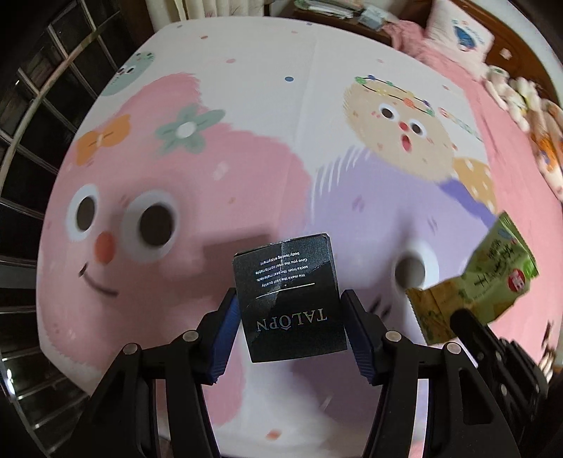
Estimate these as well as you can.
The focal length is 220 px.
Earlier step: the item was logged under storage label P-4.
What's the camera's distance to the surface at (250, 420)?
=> 15 cm from the camera.
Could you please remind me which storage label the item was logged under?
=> The item was logged under storage label P-4.
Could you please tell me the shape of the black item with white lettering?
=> Roughly square
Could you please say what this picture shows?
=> A black robotic gripper is over a sheet with pink and purple cartoon characters, with a black item with white lettering near its fingers and a shiny green and gold packet to the right.
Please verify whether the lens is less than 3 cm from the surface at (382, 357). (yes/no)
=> No
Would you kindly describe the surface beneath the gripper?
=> It is a white sheet printed with colourful cartoon faces, like bedding on a small bed.
